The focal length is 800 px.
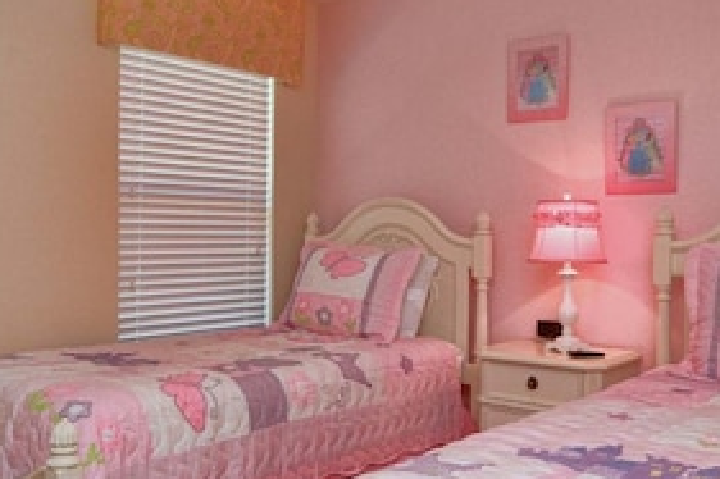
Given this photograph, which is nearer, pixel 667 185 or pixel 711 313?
pixel 711 313

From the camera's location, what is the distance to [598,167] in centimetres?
320

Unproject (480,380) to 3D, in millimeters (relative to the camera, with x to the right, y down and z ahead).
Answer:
(456, 534, 3031)

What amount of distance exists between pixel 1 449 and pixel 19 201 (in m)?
1.17

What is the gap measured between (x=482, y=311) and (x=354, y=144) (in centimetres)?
115

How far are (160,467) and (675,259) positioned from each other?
191 centimetres

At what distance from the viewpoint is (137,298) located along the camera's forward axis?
3.39 metres

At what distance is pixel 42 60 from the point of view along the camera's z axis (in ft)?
9.99

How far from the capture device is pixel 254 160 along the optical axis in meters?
3.88

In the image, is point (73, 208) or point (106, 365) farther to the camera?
point (73, 208)

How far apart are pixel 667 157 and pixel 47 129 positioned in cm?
237

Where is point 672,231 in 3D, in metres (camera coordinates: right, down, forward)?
(1.13, -0.03, 2.88)

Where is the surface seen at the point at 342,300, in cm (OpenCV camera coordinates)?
(-7, 25, 325)

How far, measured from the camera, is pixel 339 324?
3220 millimetres

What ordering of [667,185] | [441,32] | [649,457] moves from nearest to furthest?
[649,457] → [667,185] → [441,32]

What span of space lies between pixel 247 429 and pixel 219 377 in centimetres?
17

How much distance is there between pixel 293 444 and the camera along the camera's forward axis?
245 centimetres

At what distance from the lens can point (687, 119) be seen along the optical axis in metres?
2.98

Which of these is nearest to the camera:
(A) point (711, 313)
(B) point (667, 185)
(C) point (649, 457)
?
(C) point (649, 457)

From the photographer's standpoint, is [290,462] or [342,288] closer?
[290,462]

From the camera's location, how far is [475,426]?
325 cm

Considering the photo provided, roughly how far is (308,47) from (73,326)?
1847 mm

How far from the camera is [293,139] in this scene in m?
4.04
